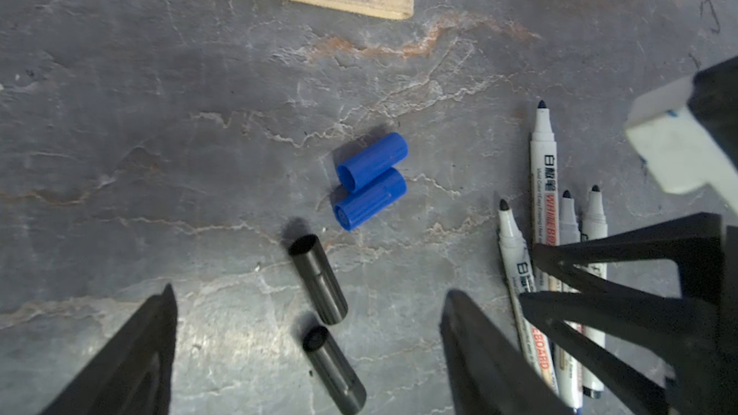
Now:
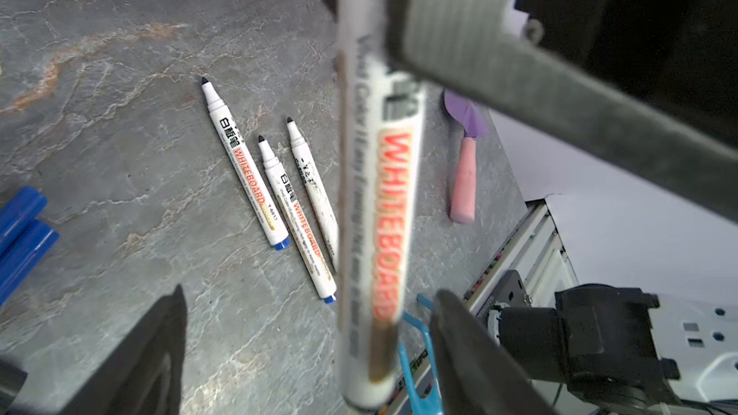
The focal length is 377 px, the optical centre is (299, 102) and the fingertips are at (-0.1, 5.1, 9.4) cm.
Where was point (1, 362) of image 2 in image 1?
[336, 281]
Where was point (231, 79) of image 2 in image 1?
[556, 114]
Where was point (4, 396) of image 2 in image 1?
[332, 311]
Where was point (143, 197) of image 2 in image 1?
[456, 193]
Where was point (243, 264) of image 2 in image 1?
[505, 314]
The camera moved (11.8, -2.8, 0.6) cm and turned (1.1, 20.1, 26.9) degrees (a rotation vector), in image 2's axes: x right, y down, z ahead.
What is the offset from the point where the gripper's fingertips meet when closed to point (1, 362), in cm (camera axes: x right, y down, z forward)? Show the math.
Same point in image 1: (336, 281)
Lens distortion: small
With the camera's turn undone = (336, 281) rotated by (-1.1, -20.1, -26.9) degrees = (287, 282)
Shift in x = 287 - 1 = 286 px
Pixels from centre = 287 - 299 = -12 px
Depth = (focal length · move right - pixels from centre · move ahead) / shift = (377 · 11.8 - (-12) · 0.6) / 286 = (4448.6 - (-7.2)) / 286 = 4455.8 / 286 = 15.6 cm
Right of the camera ≈ -12.4 cm
Down from the camera ≈ 10.1 cm
From the fingertips = (right, down, depth) - fingertips = (-12.4, 10.1, 15.6) - (-0.1, 5.1, 9.4) = (-12.3, 5.0, 6.2) cm
Between the fingers? no
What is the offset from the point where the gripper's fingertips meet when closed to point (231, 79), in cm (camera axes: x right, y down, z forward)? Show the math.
Same point in image 1: (556, 114)
Lens distortion: small
With the camera's turn undone = (556, 114) rotated by (-1.1, -20.1, -26.9) degrees = (381, 46)
Shift in x = 381 - 231 = 150 px
Pixels from centre = 381 - 299 = 82 px
Depth = (focal length · move right - pixels from centre · move ahead) / shift = (377 · 11.8 - 82 · 0.6) / 150 = (4448.6 - 49.2) / 150 = 4399.4 / 150 = 29.3 cm
Right of the camera = (x - centre x) · depth / focal length = (231 - 299) · 29.3 / 377 = -5.3 cm
Down from the camera = (y - centre y) · depth / focal length = (79 - 102) · 29.3 / 377 = -1.8 cm
From the fingertips = (right, down, depth) - fingertips = (-5.3, -1.8, 29.3) - (-0.1, 5.1, 9.4) = (-5.2, -6.9, 19.9) cm
Between the fingers? no
